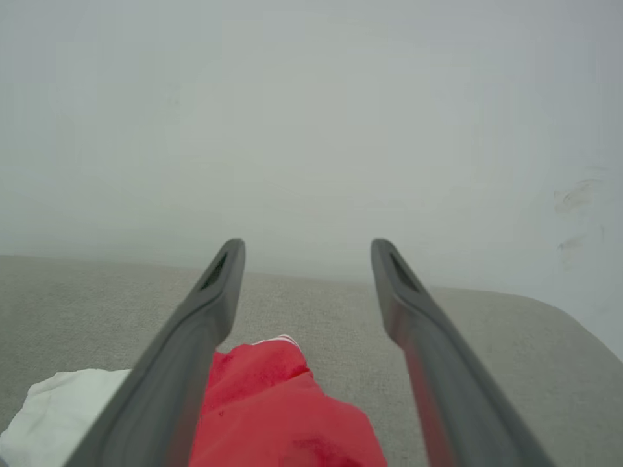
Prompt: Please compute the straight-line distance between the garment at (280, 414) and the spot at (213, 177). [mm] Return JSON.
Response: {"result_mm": 505}

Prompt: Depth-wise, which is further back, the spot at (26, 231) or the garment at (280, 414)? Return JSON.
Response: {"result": "spot at (26, 231)"}

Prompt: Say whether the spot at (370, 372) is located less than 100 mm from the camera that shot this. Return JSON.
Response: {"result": false}

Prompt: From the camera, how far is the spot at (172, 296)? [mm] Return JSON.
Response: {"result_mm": 421}

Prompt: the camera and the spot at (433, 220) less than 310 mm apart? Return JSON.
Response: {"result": false}

